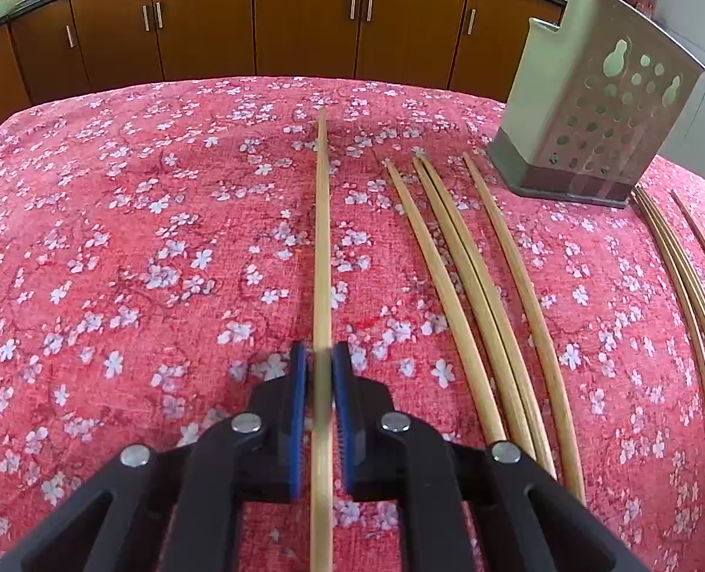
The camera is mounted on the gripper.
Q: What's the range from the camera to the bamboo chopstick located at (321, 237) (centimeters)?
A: 15.9 cm from the camera.
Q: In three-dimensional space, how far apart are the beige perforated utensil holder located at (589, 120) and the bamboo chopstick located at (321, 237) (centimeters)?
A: Around 17.4 cm, point to point.
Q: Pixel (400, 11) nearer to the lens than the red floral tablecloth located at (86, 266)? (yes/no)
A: No
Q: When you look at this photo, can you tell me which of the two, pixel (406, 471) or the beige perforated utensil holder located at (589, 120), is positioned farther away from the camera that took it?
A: That's the beige perforated utensil holder located at (589, 120).
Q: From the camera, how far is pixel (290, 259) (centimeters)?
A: Depth: 15.4 cm.
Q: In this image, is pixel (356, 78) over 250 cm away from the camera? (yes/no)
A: No
